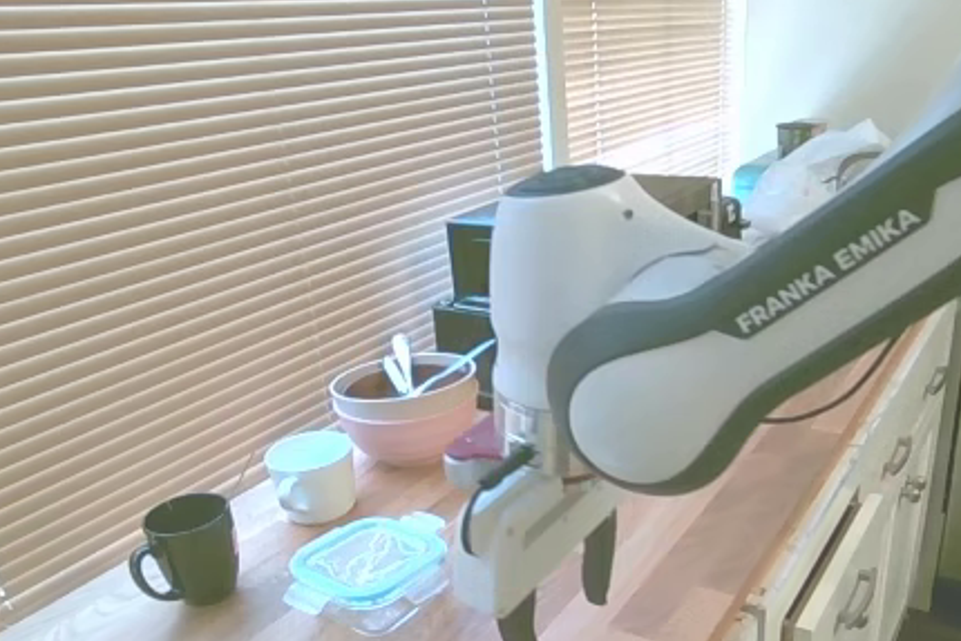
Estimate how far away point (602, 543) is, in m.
0.675
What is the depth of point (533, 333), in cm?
50.6
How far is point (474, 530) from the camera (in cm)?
52.8
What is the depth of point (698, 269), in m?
0.460
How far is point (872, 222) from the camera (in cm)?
34.9
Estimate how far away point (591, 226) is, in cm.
47.6
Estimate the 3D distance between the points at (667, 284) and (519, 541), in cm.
19.7
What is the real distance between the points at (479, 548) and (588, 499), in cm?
10.8
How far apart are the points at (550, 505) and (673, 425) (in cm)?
18.9
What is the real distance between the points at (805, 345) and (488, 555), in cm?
24.1
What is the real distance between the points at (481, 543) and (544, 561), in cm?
6.7
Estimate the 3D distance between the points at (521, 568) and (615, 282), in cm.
19.1
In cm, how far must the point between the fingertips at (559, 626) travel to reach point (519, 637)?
6.2
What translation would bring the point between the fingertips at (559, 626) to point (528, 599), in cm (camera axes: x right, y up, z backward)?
-2.1, 3.5, 8.2
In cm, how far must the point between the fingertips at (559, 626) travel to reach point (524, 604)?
9.5
